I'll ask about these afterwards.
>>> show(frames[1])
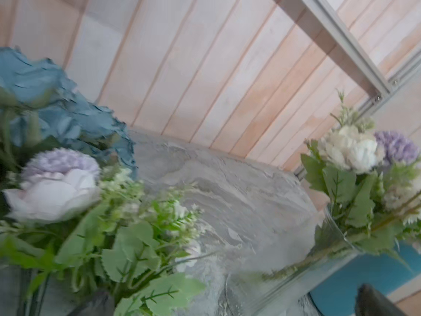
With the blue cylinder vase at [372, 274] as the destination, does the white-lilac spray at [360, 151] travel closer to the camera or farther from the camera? farther
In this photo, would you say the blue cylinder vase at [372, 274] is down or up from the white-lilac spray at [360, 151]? down
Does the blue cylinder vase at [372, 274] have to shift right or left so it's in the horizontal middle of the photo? left
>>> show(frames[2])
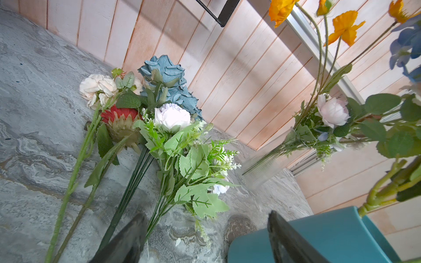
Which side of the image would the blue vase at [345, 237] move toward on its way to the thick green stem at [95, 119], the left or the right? left
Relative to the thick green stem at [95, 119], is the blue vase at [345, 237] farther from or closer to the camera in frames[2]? closer
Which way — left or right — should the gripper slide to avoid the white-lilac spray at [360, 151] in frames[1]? left
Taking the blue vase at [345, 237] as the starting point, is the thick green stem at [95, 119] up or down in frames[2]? up
